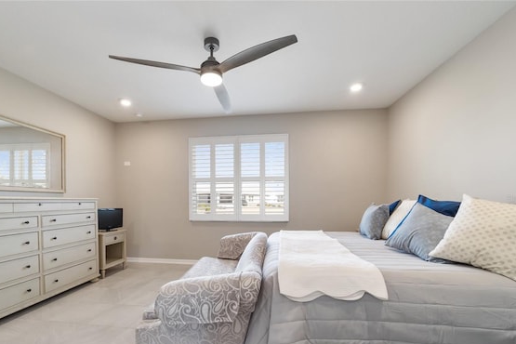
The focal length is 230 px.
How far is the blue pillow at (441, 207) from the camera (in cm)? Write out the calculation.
Edges: (416, 200), (459, 207)
Real size ≈ 34.8 cm
Size in the image = √((459 - 416)² + (207 - 200)²) = 44 px
Depth = focal length × real size / size in the image = 230 × 34.8 / 44 = 181.9 cm
